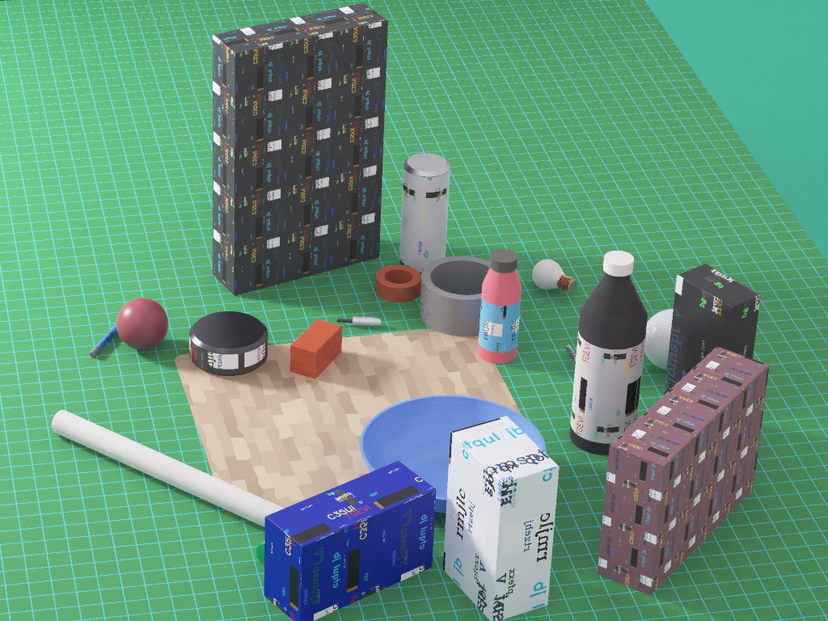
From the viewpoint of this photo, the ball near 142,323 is 279 centimetres away.
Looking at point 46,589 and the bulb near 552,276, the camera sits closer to point 46,589.
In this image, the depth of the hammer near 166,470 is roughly 259 centimetres.
